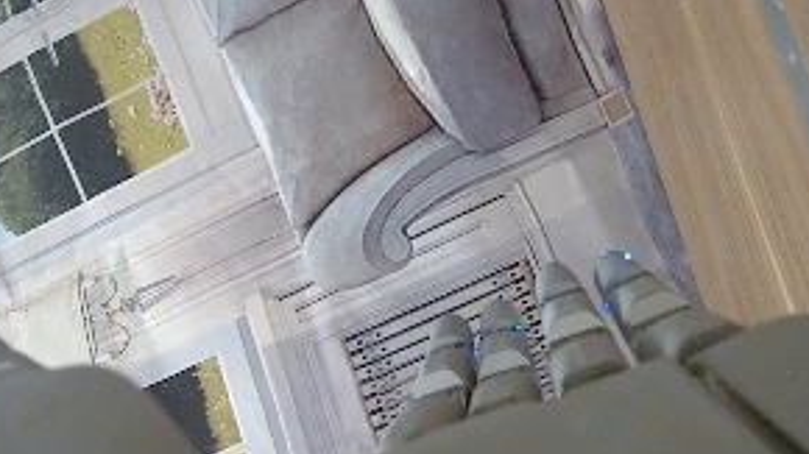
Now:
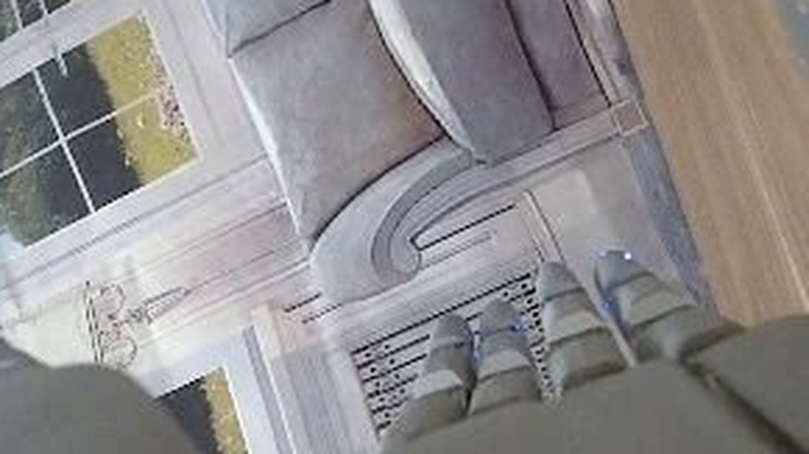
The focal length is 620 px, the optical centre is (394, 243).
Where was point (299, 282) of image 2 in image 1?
[291, 271]
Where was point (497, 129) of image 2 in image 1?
[487, 120]
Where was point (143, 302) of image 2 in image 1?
[136, 290]
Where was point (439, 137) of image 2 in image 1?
[429, 128]
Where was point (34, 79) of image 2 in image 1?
[25, 68]
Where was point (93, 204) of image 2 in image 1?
[85, 193]
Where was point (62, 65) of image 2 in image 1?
[54, 54]
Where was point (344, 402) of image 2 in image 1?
[336, 389]
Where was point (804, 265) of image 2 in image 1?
[783, 256]
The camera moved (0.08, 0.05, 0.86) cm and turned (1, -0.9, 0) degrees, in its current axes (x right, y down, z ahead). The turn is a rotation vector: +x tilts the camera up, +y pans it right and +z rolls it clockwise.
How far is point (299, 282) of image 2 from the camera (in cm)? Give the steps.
Same point in image 1: (291, 271)
Lens distortion: small
With the camera's turn undone = (291, 271) rotated by (-1, 0.9, 0) degrees = (301, 282)
Parallax in x = 301 − 299 = 2 px, too small to triangulate
Depth by eye ≈ 61.9 cm
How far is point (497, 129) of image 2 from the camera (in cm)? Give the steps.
Same point in image 1: (487, 120)
Lens distortion: small, but non-square pixels can throw off triangulation
Depth by eye ≈ 59.9 cm
